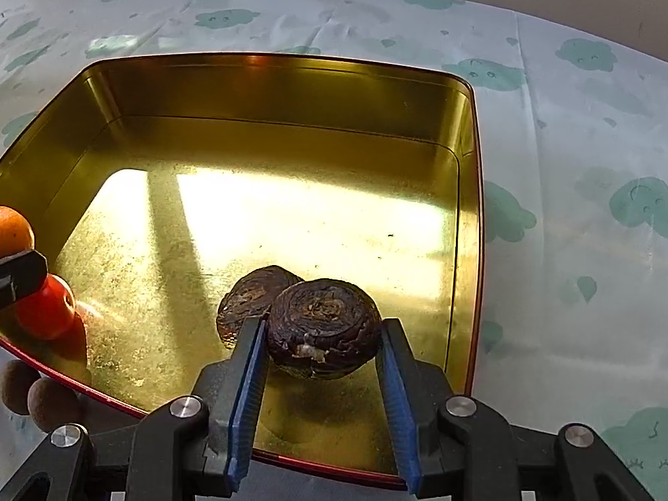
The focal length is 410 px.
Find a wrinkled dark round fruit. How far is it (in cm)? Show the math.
Position in the image: (323, 326)
Opposite edges: (268, 324), (380, 333)
Size in pixels = √((380 - 268)² + (333 - 324)²) = 112 px
True size ≈ 3.1 cm
Depth = focal length · true size / size in pixels = 410 · 3.1 / 112 = 11.3 cm
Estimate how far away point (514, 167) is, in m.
0.210
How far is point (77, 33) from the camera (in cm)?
38.3
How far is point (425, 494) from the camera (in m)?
0.063
